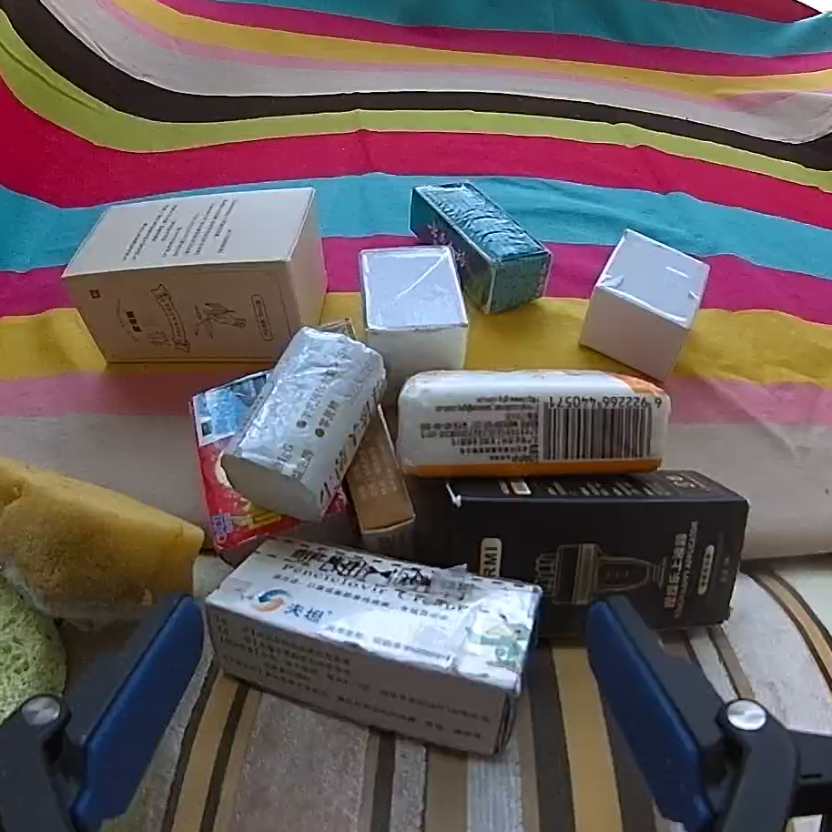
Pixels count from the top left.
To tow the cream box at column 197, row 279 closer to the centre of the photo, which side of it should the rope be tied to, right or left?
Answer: Right.
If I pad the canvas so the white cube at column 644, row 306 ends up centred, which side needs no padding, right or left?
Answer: Left.
